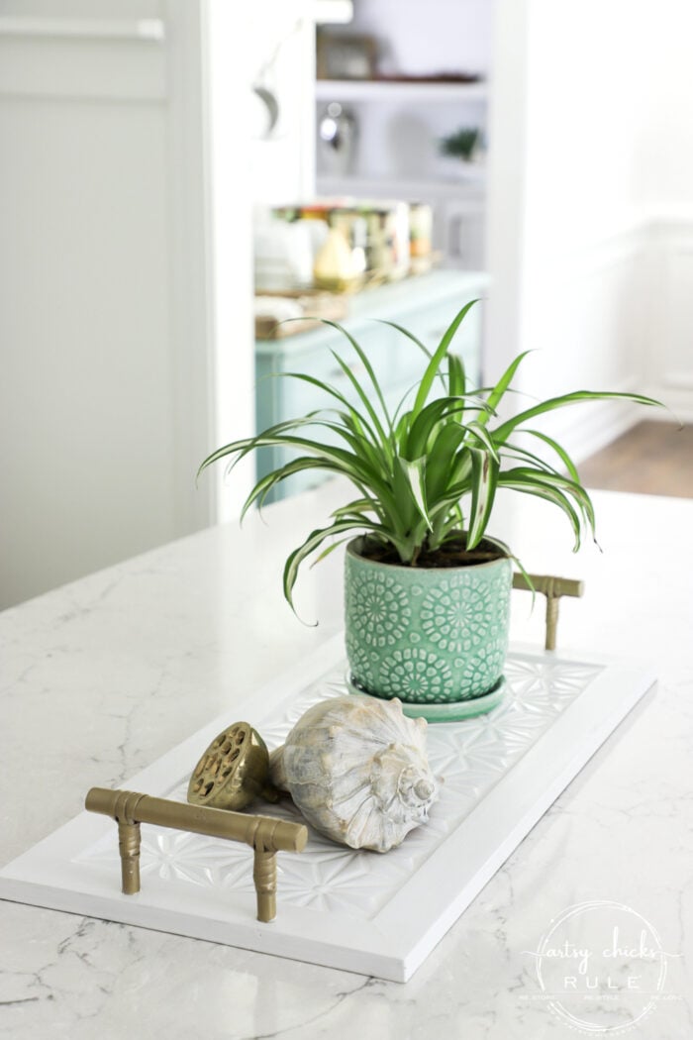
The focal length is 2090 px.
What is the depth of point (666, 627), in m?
1.996
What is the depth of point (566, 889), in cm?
146.1
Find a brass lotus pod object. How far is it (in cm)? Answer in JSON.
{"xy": [233, 771], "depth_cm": 152.7}
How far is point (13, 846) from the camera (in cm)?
152.3
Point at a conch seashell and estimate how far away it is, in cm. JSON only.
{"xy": [357, 771], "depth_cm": 147.0}
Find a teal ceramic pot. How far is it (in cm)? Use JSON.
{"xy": [428, 631], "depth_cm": 167.6}
